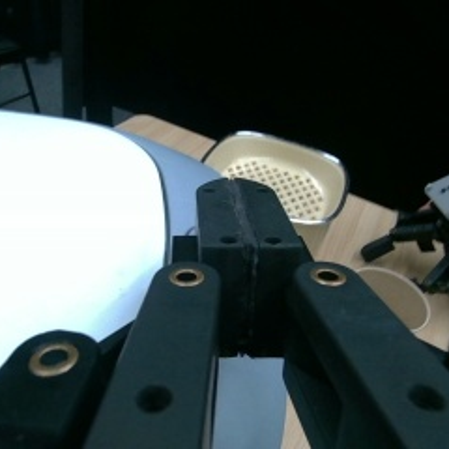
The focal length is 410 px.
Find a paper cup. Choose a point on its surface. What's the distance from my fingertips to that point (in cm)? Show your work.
Where the fingertips would meet: pixel (222, 207), depth ≈ 10.8 cm
Paper cup: pixel (401, 294), depth ≈ 40.9 cm
Forward = object depth − fingertip depth = 40.9 − 10.8 = 30.1 cm
Right of the fingertips ≈ 19.5 cm
Down from the fingertips ≈ 7.5 cm
Distance = √(forward² + right² + down²) = √(30.1² + 19.5² + 7.5²) = 36.6 cm
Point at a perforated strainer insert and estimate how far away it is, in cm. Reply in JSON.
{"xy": [255, 156], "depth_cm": 45.3}
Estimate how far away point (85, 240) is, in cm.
12.7
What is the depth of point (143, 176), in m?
0.15
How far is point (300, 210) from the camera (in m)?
0.39
